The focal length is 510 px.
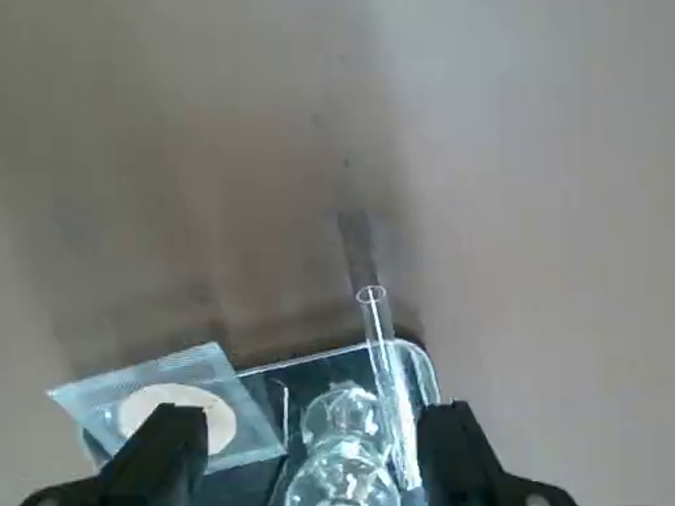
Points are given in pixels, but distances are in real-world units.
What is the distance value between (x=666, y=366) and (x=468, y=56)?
0.258 m

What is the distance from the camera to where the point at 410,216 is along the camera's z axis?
1.087 ft

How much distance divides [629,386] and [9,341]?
1.499ft

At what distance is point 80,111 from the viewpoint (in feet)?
1.061

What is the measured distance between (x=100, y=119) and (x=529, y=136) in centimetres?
27.1

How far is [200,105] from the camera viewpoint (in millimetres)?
318

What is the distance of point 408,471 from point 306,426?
0.088 meters

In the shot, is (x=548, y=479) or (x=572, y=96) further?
(x=548, y=479)

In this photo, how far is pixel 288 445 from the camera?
39.1 centimetres

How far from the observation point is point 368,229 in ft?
1.101

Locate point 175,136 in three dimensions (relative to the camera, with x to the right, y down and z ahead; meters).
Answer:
(-0.103, -0.074, 0.324)

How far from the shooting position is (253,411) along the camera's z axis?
1.221ft

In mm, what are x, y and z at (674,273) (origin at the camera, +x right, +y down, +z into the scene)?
(226, 14, 332)

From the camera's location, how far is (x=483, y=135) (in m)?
0.313

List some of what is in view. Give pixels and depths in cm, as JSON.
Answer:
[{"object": "burner", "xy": [342, 479], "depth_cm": 35.0}]

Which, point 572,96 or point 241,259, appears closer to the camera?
point 572,96

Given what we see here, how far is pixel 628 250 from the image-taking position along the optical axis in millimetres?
329

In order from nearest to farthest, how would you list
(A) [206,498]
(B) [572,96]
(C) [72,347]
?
1. (B) [572,96]
2. (C) [72,347]
3. (A) [206,498]
